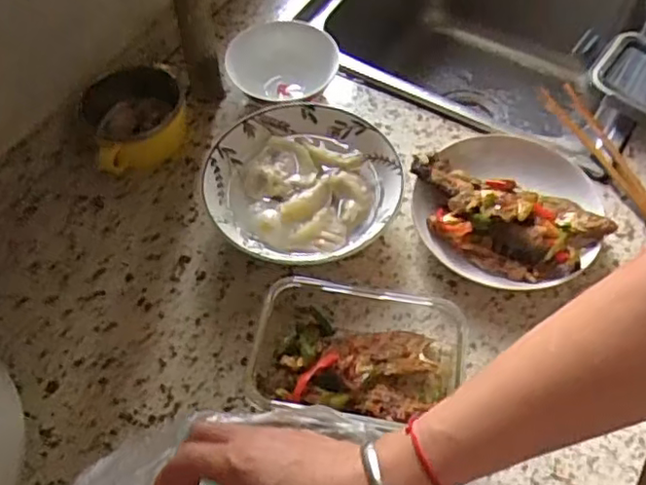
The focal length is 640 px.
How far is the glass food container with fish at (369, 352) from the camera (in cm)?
50.1
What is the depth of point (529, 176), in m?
0.555
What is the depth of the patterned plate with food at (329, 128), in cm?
58.4
